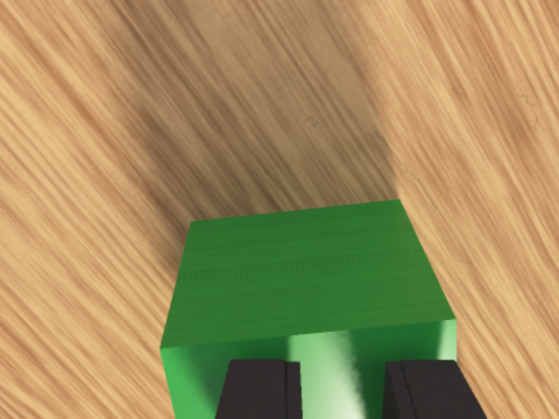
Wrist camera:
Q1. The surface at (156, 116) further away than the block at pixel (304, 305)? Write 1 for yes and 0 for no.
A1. 1

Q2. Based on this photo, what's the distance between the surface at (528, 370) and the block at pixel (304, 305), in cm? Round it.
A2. roughly 9cm

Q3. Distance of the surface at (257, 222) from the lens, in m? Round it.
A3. Maybe 0.14m.

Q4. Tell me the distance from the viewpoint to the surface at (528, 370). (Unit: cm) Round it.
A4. The surface at (528, 370) sits about 17cm away.

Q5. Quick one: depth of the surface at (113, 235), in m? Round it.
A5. Its depth is about 0.15m.

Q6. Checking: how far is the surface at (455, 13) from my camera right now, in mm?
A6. I'd estimate 130mm.

